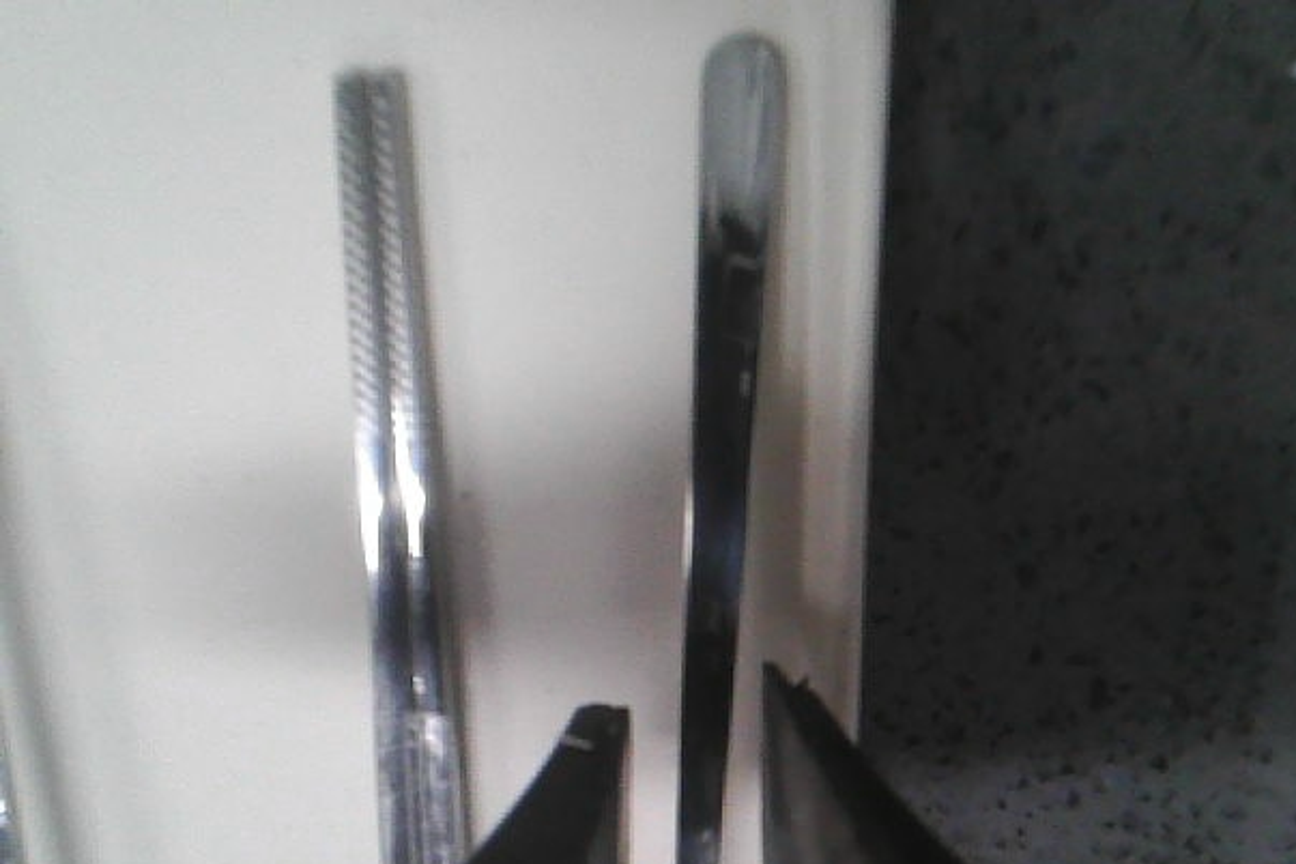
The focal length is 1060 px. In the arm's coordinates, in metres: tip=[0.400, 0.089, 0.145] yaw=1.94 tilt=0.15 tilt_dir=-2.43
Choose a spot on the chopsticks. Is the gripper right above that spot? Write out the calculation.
Chopsticks: pixel (398, 430)
Going straight down, the gripper lands at: (714, 689)
Error right in the image ~ -0.038 m
Error up in the image ~ 0.036 m
Image right, in the arm's axes = (cos(yaw), sin(yaw)) = (cos(1.94), sin(1.94)) = (-0.361, 0.933)
Image up, in the arm's axes = (-sin(yaw), cos(yaw)) = (-0.933, -0.361)
Move = error right * image right + error up * image up = -0.038 * (-0.361, 0.933) + 0.036 * (-0.933, -0.361) = (-0.020, -0.048) m
Target = tip + move = (0.400, 0.089) + (-0.020, -0.048) = (0.380, 0.041) m
Distance to move = sqrt((-0.020)**2 + (-0.048)**2) = 0.052 m
Lined up (within 0.02 m)? 0.052 >= 0.02, so no
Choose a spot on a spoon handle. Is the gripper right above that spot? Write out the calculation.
Spoon handle: pixel (731, 387)
Going straight down, the gripper lands at: (714, 689)
Error right in the image ~ 0.003 m
Error up in the image ~ 0.041 m
Image right, in the arm's axes = (cos(yaw), sin(yaw)) = (cos(1.94), sin(1.94)) = (-0.361, 0.933)
Image up, in the arm's axes = (-sin(yaw), cos(yaw)) = (-0.933, -0.361)
Move = error right * image right + error up * image up = 0.003 * (-0.361, 0.933) + 0.041 * (-0.933, -0.361) = (-0.039, -0.012) m
Target = tip + move = (0.400, 0.089) + (-0.039, -0.012) = (0.361, 0.077) m
Distance to move = sqrt((-0.039)**2 + (-0.012)**2) = 0.041 m
Lined up (within 0.02 m)? 0.041 >= 0.02, so no
